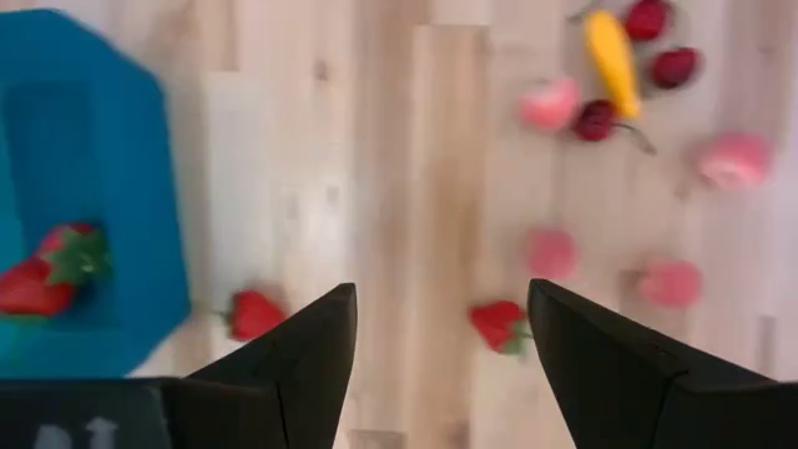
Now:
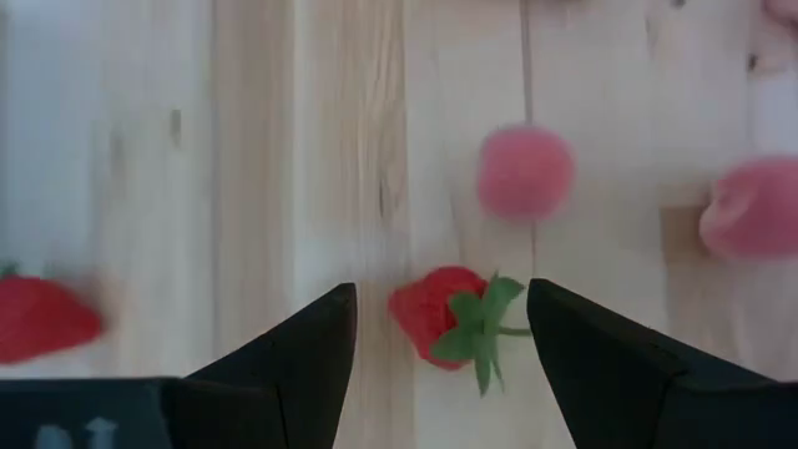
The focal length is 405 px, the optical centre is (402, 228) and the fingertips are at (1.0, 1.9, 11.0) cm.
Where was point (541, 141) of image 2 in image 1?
[559, 237]
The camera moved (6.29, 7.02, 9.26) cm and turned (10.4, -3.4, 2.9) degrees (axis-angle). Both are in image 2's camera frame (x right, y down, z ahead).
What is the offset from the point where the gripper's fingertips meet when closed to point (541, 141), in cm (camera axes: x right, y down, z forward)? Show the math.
Match in image 1: (559, 237)
Lens distortion: small
With the camera's turn undone = (559, 237) rotated by (-10.4, 3.4, -2.9) degrees = (593, 304)
Disparity in y = 304 − 141 = 163 px
Pixels from centre = 304 − 228 = 76 px
Depth = (focal length × move down − pixels from centre × move ahead) / disparity = (405 × 7.02 − 76 × 9.26) / 163 = (2843.1 − 703.76) / 163 = 2139.34 / 163 = 13.1 cm
Right of the camera = (x − centre x) × depth / focal length = (541 − 402) × 13.1 / 405 = 4.5 cm
Down from the camera = (y − centre y) × depth / focal length = (141 − 228) × 13.1 / 405 = -2.8 cm
From the fingertips = (right, down, depth) − fingertips = (4.5, -2.8, 13.1) − (1.0, 1.9, 11.0) = (3.5, -4.7, 2.1) cm
Would the fingertips close on that exact spot? no
